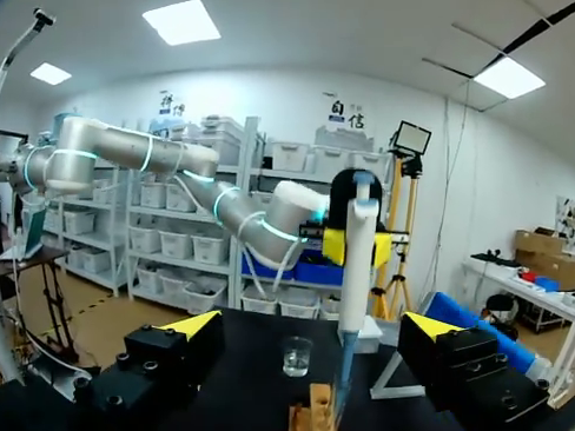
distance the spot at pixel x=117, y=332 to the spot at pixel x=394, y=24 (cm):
326.9
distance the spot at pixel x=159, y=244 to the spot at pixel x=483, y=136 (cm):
385.6
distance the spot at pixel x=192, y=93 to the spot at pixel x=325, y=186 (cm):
188.9
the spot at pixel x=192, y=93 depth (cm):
250.3
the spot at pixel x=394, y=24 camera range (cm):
137.3
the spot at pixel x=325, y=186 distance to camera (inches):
88.7
